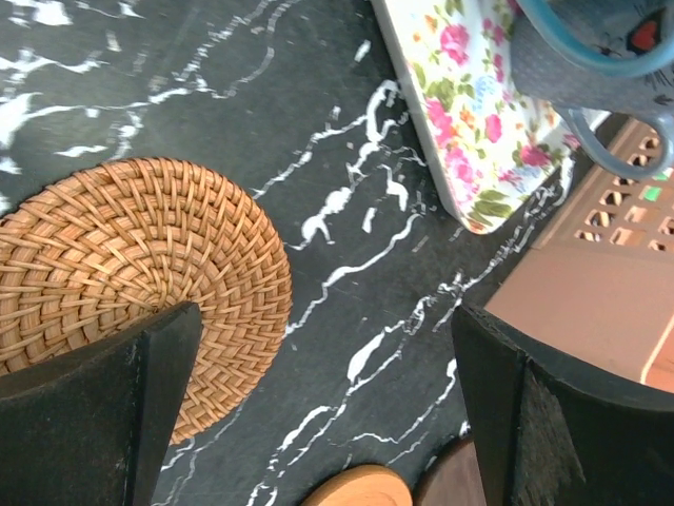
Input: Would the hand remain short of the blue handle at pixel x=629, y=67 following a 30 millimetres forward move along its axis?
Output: yes
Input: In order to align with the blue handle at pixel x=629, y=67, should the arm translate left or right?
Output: Looks like right.
